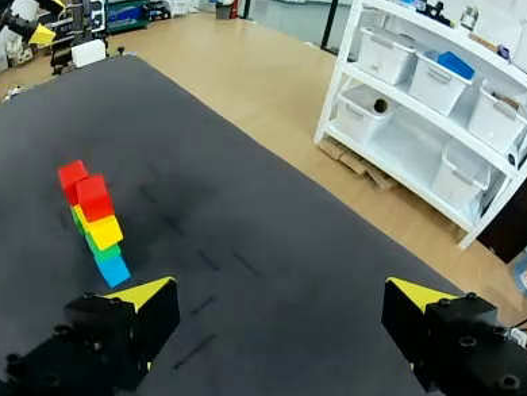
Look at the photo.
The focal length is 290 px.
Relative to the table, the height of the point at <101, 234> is 0.080 m.
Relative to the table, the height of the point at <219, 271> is 0.000 m.
